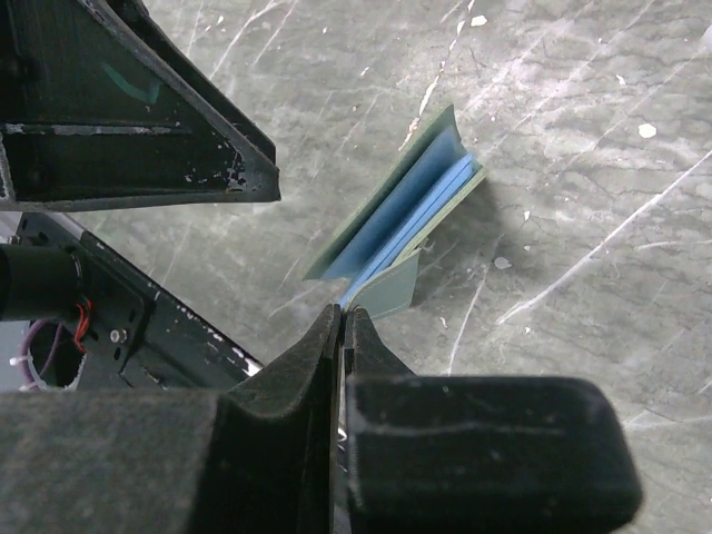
Which has the larger distance to the camera, the surface at column 248, row 131 or the surface at column 28, row 378?
The surface at column 28, row 378.
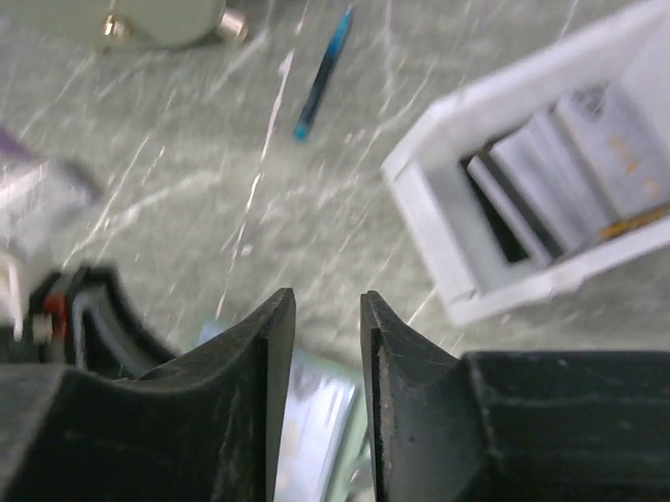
Which has the larger distance to the camera, the surface at column 29, row 354 or the surface at column 574, row 270?
The surface at column 574, row 270.
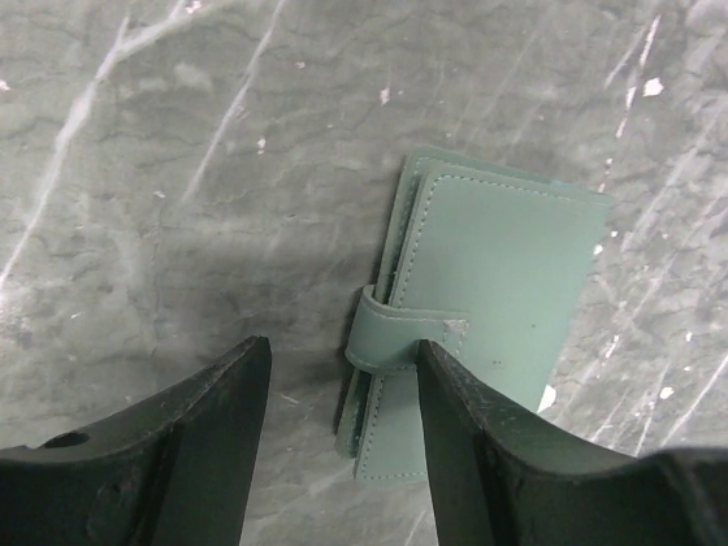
Which has the larger distance to the camera, the surface at column 516, row 79 or the surface at column 447, row 466?
The surface at column 516, row 79.
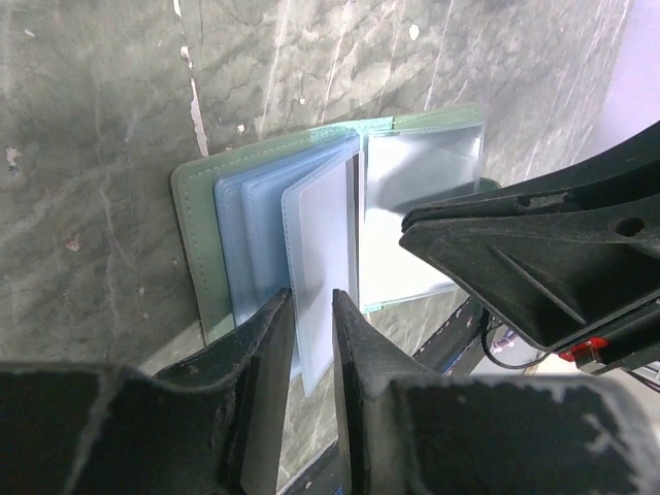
Which has the larger distance to the camera, the surface at column 110, row 130 or the surface at column 622, row 24?
The surface at column 622, row 24.
